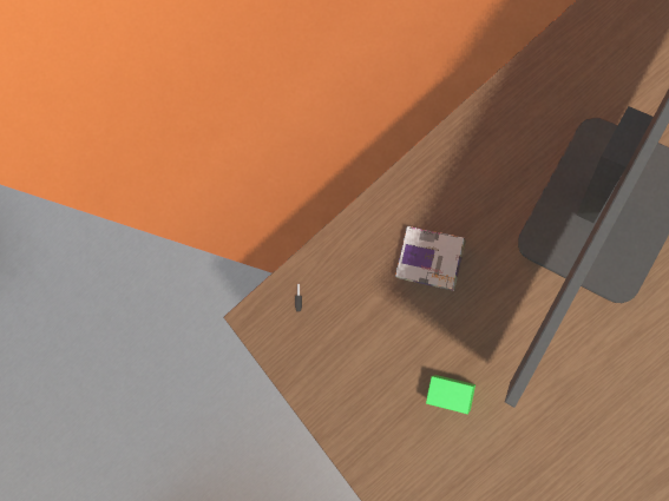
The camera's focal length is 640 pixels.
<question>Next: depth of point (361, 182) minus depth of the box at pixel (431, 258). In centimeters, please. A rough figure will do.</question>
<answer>Point (361, 182) is farther from the camera than the box at pixel (431, 258) by 56 cm.</answer>
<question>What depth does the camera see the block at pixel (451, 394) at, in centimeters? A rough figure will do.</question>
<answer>In camera coordinates, the block at pixel (451, 394) has a depth of 82 cm.</answer>
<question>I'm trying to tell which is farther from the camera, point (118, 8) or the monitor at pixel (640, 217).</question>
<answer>Comparing point (118, 8) with the monitor at pixel (640, 217), the object at greater depth is the monitor at pixel (640, 217).</answer>
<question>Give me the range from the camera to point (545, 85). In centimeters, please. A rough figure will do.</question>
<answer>Point (545, 85) appears at a camera distance of 90 cm.</answer>
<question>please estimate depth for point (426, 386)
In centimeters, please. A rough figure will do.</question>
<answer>Along the camera's viewing axis, point (426, 386) is 88 cm out.</answer>
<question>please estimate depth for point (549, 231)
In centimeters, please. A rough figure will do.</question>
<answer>The camera depth at point (549, 231) is 86 cm.</answer>
